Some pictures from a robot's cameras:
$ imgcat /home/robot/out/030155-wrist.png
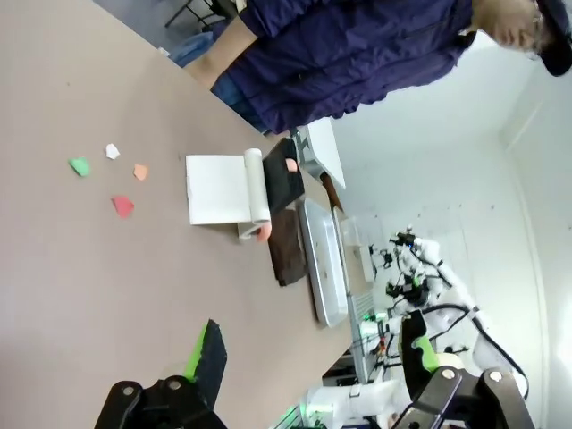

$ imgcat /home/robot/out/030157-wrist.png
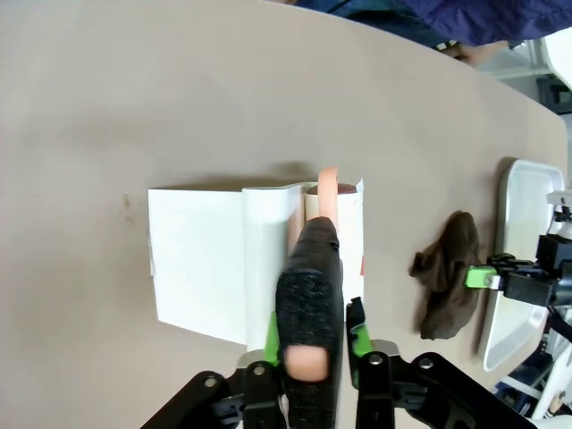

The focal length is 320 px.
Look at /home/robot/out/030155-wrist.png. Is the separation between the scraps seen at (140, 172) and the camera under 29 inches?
Yes
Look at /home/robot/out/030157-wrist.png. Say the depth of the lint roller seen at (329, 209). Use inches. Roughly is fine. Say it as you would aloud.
Seven inches
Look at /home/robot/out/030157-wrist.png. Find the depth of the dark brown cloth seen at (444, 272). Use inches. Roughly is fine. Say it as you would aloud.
Fourteen inches
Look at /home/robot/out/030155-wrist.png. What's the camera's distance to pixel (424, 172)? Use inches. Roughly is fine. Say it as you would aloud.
One hundred fifty-one inches
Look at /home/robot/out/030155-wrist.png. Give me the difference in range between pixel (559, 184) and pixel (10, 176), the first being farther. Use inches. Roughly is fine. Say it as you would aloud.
Eighty-two inches
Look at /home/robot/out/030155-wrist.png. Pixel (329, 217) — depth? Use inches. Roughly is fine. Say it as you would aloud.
Forty-four inches
